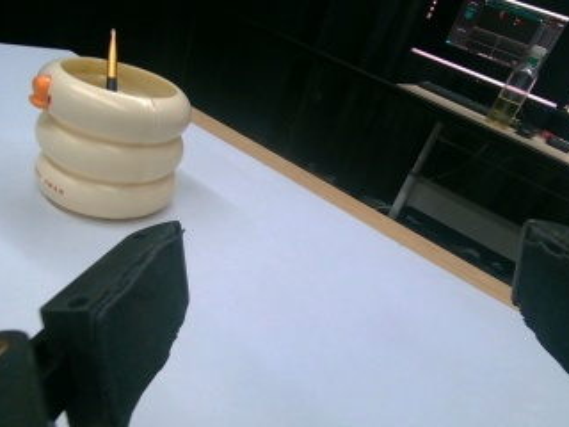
How far would I have to move to get from the holder at x=107, y=136 to the bottle at x=516, y=91 in a straight line, in feet? Format: JSON
=> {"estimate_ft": 4.1}
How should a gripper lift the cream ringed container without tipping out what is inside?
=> Grip its sides and keep it upright.
How far away does pixel x=38, y=287 sit from the point where this was shot, in feet? Format: JSON
=> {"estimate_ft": 0.8}
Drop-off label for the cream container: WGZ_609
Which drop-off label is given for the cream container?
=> The drop-off label is WGZ_609.
For this image, is the holder at x=107, y=136 less than 0.7 ft away from the camera? Format: JSON
=> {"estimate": false}
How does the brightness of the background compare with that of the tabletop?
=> The background is much darker than the brightly lit tabletop.
Looking at this photo, what's the depth of the bottle at x=516, y=91, in feet? Format: JSON
=> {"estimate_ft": 3.7}
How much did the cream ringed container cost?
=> Can't tell from the photo.
